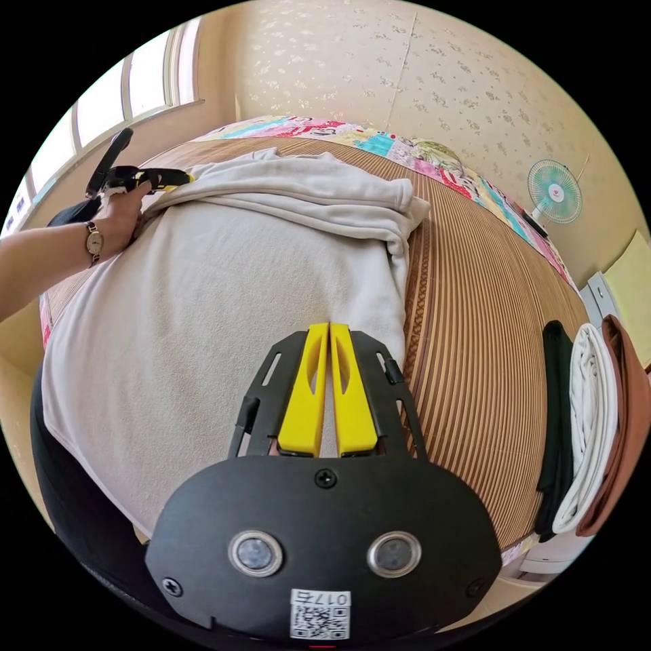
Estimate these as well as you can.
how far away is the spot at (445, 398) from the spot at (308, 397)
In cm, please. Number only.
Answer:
14
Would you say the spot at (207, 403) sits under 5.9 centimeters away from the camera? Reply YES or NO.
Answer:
NO
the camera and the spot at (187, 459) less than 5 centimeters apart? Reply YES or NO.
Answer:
NO
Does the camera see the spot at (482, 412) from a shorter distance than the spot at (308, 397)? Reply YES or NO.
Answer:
NO
